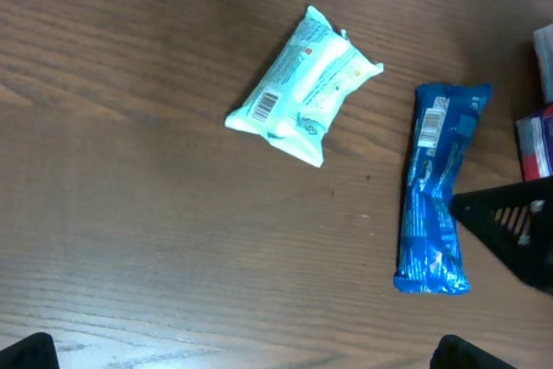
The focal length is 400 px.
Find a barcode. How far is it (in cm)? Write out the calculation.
Location: (269, 98)
Opposite edges: (258, 119), (271, 93)
Span in pixels = sqrt((271 - 258)**2 + (119 - 93)**2) = 29 px
True span ~ 2.3 cm
Depth = focal length * true span / span in pixels = 400 * 2.3 / 29 = 31.7 cm
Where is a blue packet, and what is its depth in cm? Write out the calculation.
Location: (450, 104)
Opposite edges: (431, 292), (453, 87)
Span in pixels = sqrt((453 - 431)**2 + (292 - 87)**2) = 206 px
True span ~ 18.5 cm
Depth = focal length * true span / span in pixels = 400 * 18.5 / 206 = 35.9 cm
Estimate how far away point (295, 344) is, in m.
0.346
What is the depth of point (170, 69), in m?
0.325
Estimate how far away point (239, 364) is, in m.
0.335
